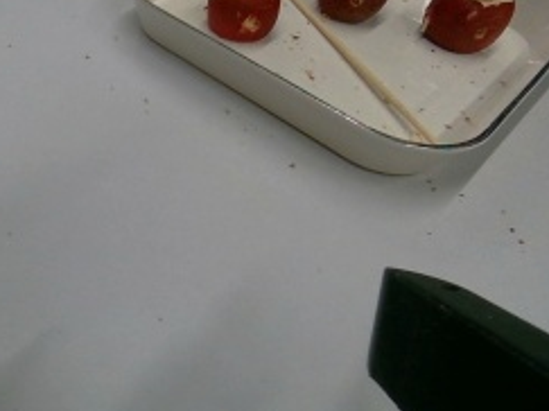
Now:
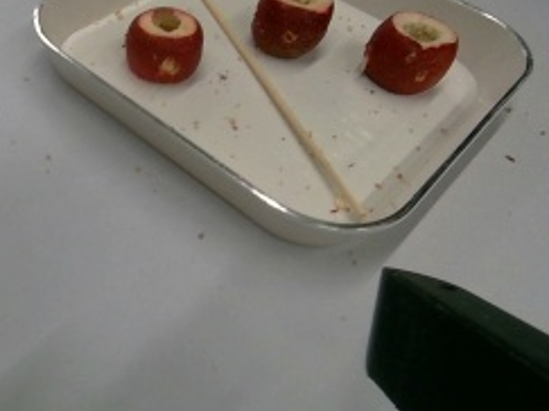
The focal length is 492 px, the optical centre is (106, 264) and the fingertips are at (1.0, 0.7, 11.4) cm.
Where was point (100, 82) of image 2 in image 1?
[192, 30]
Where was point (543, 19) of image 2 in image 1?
out of view
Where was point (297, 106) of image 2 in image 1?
[366, 61]
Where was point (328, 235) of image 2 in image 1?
[412, 158]
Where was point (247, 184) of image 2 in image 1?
[339, 111]
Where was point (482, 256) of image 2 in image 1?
out of view
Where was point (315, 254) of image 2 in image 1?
[396, 182]
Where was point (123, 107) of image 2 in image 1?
[213, 51]
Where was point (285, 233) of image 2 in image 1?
[370, 163]
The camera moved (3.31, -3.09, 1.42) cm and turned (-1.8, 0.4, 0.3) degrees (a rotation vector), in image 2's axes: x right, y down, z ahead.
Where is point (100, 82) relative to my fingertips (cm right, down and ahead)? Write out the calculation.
Match in image 1: (192, 30)
Lens distortion: small
Corrected for the turn = (192, 30) rotated by (1.8, -0.4, -0.3) degrees = (188, 11)
Shift in x = 188 - 100 = 88 px
Pixels from centre = 188 - 106 = 82 px
Depth = (focal length * move right - pixels from centre * move ahead) / shift = (492 * 3.31 - 82 * 1.42) / 88 = (1628.52 - 116.44) / 88 = 1512.08 / 88 = 17.2 cm
Right of the camera = (x - centre x) * depth / focal length = (100 - 106) * 17.2 / 492 = -0.2 cm
Down from the camera = (y - centre y) * depth / focal length = (82 - 264) * 17.2 / 492 = -6.4 cm
Offset = (right, down, depth) - fingertips = (-0.2, -6.4, 17.2) - (1.0, 0.7, 11.4) = (-1.2, -7.1, 5.8) cm
Between the fingers? no
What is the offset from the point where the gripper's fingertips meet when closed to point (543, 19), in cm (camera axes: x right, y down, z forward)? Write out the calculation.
Match in image 1: out of view, so can't triangulate
Depth by eye ~ 23.4 cm
Right of the camera ~ 20.9 cm
Down from the camera ~ -11.8 cm
Offset = (right, down, depth) - fingertips = (20.9, -11.8, 23.4) - (1.0, 0.7, 11.4) = (19.9, -12.5, 12.0) cm
Between the fingers? no
